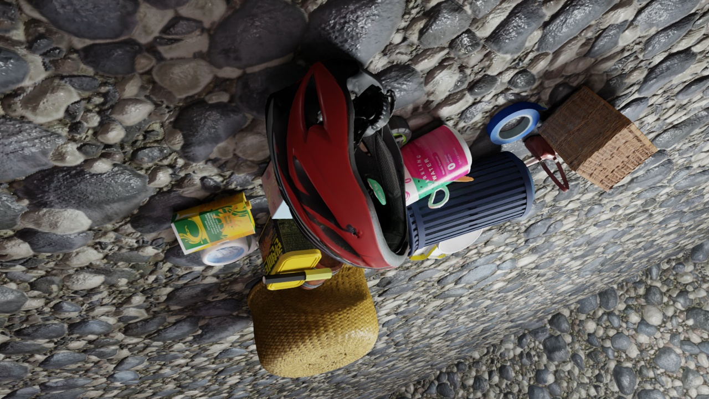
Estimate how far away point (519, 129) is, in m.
0.87
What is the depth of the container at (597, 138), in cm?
90.4
